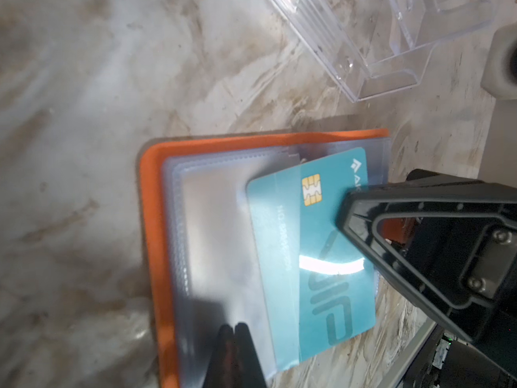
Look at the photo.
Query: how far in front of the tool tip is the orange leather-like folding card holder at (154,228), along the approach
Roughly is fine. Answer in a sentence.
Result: The remaining forward travel before the fingers are even with the orange leather-like folding card holder at (154,228) is 1 centimeter.
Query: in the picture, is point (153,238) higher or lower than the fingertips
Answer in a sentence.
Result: Point (153,238) is higher in the picture.
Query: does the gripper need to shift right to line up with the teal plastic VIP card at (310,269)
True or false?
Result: True
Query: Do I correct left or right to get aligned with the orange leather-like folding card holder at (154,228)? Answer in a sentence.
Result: With the gripper as reference, the orange leather-like folding card holder at (154,228) sits to the left.
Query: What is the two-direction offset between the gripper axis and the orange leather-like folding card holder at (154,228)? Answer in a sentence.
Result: To center the orange leather-like folding card holder at (154,228) on the tool axis, the gripper moves 2.4 cm to the left and 4.0 cm up.
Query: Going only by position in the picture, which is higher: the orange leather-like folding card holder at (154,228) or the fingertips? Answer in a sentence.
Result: In the picture, the orange leather-like folding card holder at (154,228) appears higher than the fingertips.
